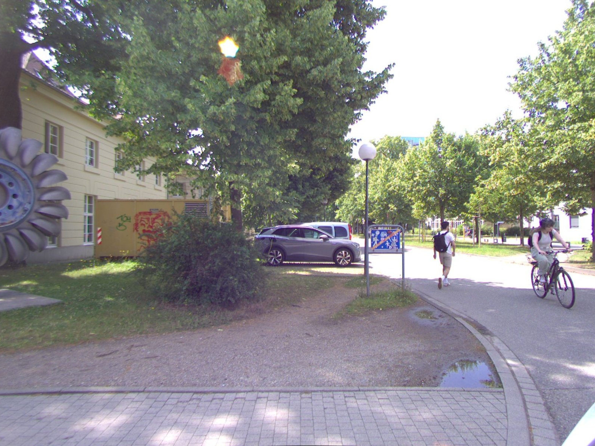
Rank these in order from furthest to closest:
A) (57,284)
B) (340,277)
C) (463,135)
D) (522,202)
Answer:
(522,202)
(463,135)
(340,277)
(57,284)

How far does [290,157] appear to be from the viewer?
7402 mm

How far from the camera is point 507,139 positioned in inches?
574

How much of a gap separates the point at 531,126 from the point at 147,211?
15.6 meters

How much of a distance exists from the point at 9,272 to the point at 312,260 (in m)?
9.84

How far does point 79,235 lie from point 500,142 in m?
21.4

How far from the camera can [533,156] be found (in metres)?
12.8

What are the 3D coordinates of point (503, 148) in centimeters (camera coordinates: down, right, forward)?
(-257, 738, 1289)

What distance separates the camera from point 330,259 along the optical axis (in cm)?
1480

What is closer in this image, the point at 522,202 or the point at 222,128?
the point at 222,128

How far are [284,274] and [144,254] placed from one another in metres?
4.80

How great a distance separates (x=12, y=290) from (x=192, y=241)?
4091mm

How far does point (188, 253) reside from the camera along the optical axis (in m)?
6.51

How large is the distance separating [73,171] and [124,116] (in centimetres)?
1726

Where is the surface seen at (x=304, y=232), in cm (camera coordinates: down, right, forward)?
(35, 28, 1489)

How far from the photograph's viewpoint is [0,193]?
6.94 m

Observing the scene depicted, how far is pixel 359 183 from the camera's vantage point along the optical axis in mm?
62606

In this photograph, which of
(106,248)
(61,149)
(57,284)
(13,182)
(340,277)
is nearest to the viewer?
(13,182)

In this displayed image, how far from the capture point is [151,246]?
22.9 ft

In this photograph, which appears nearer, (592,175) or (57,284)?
(57,284)

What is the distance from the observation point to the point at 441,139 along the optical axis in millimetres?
25538

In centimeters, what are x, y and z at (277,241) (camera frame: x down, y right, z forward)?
(68, -79, 1477)

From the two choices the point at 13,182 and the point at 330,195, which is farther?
the point at 330,195
